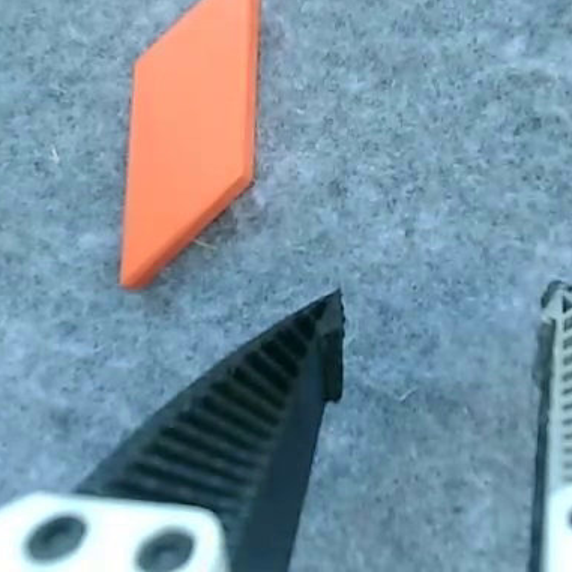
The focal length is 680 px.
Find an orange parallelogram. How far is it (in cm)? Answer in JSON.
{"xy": [194, 80], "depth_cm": 14.2}
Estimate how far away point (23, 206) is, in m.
0.15
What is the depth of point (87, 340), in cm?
14.4
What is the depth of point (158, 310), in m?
0.14
